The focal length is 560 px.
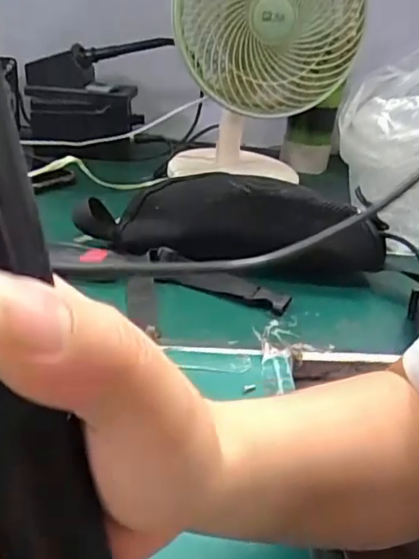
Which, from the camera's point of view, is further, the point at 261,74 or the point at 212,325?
the point at 261,74

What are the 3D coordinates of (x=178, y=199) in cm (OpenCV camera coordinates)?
(-3.2, -8.2, 57.8)

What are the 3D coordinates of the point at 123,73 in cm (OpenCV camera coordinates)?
(-13.5, -32.1, 86.9)

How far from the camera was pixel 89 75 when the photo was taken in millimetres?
862

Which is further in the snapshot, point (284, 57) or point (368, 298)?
point (284, 57)

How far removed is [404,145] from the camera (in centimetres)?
68.8

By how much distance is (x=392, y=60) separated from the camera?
2.428 ft

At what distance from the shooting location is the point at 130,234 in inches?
23.06

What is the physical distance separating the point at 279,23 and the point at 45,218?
1.255 ft

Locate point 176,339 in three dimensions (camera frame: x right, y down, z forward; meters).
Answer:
(-0.027, 0.050, 0.467)

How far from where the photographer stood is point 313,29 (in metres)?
0.653

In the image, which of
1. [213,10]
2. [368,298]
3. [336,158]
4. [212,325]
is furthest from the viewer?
[336,158]

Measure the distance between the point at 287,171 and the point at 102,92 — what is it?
307 millimetres

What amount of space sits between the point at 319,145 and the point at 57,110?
422 mm

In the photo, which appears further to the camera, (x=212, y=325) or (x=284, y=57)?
(x=284, y=57)

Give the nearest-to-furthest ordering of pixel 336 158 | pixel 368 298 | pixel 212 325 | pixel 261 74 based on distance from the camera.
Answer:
1. pixel 212 325
2. pixel 368 298
3. pixel 261 74
4. pixel 336 158

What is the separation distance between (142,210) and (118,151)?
0.326m

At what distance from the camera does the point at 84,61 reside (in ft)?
2.708

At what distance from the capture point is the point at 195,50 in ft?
2.299

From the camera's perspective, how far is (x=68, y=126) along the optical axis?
0.828 metres

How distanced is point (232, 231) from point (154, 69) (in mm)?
426

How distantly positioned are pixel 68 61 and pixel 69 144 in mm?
121

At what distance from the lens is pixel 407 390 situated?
304mm
